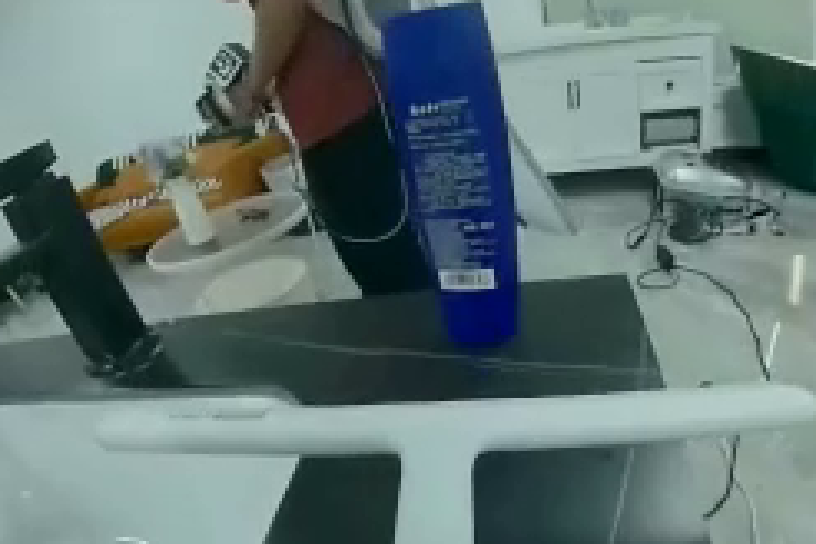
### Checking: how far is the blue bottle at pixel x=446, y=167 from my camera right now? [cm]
23.4 centimetres from the camera.

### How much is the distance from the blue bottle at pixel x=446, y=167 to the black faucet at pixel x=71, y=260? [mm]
Roughly 292 millimetres.

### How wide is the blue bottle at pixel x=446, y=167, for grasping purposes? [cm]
Approximately 5.2 centimetres.

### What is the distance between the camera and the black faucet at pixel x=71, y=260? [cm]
About 32.7 centimetres from the camera.

